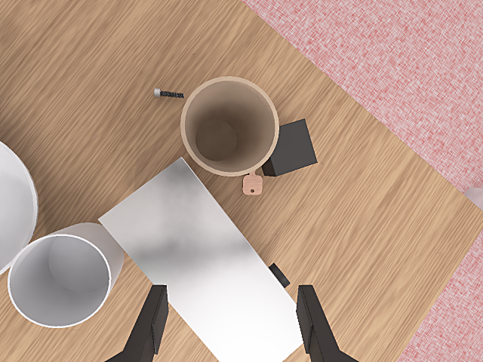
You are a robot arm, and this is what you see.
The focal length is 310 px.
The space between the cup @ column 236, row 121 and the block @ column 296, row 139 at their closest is 1 cm.
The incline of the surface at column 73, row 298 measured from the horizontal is 87°.
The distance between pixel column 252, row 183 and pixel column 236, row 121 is 7 cm.
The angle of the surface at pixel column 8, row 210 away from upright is 88°.
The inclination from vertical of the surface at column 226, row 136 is 90°.
